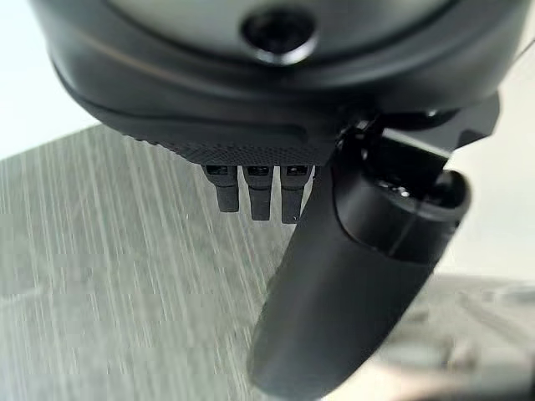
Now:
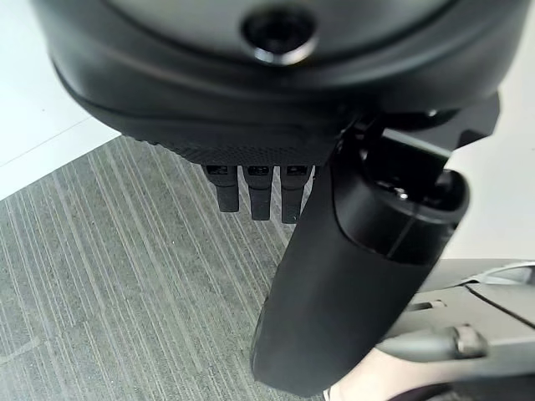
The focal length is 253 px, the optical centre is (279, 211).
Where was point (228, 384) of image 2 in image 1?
[216, 362]
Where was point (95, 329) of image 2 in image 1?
[97, 287]
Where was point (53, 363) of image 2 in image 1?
[51, 314]
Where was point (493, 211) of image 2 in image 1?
[511, 228]
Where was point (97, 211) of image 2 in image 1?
[120, 175]
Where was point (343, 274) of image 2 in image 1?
on the gripper
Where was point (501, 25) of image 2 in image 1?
on the gripper
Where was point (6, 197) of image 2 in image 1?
[36, 148]
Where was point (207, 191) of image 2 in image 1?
hidden
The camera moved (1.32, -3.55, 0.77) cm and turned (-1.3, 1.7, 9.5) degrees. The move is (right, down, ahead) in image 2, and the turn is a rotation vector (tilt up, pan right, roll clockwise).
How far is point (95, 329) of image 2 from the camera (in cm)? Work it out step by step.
Same point in image 1: (97, 287)
Lens distortion: small
Corrected for the turn = (97, 287) rotated by (1.3, -1.7, -9.5) degrees = (102, 312)
Shift in y = 312 - 329 = -17 px
Pixels from centre = 312 - 211 = 101 px
Depth = (focal length * move down - pixels from centre * move ahead) / shift = (253 * (-3.55) - 101 * 0.77) / (-17) = (-898.15 - 77.77) / (-17) = -975.92 / (-17) = 57.4 cm
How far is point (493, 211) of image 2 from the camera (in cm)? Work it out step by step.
Same point in image 1: (511, 228)
Lens distortion: small
Corrected for the turn = (511, 228) rotated by (1.3, -1.7, -9.5) degrees = (497, 185)
Shift in y = 185 - 211 = -26 px
Pixels from centre = 185 - 211 = -26 px
Depth = (focal length * move down - pixels from centre * move ahead) / shift = (253 * (-3.55) - (-26) * 0.77) / (-26) = (-898.15 - (-20.02)) / (-26) = -878.13 / (-26) = 33.8 cm
